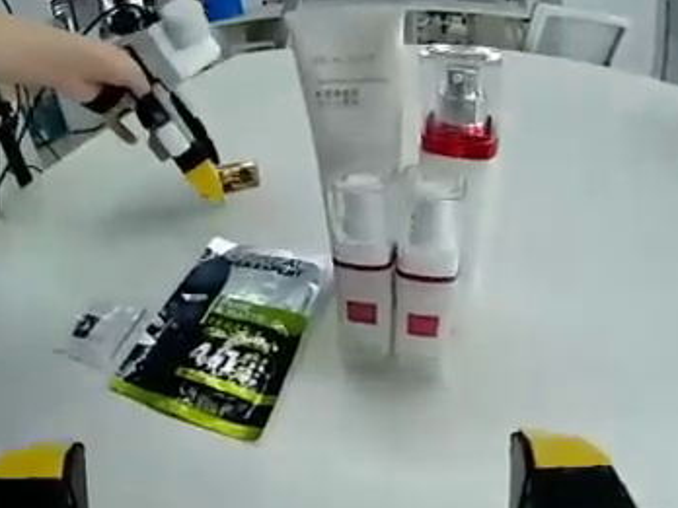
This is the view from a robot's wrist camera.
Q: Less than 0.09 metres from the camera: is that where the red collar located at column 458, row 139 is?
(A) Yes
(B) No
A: B
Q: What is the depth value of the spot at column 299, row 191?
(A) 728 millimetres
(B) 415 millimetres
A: B
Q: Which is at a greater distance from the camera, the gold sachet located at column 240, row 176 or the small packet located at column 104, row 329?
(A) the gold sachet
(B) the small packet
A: A
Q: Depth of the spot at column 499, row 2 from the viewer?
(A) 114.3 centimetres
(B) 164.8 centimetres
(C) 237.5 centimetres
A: C
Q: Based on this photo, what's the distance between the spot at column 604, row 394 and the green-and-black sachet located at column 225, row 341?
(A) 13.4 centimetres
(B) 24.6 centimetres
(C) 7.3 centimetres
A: B
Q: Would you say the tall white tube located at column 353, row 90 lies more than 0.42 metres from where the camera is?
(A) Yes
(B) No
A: B
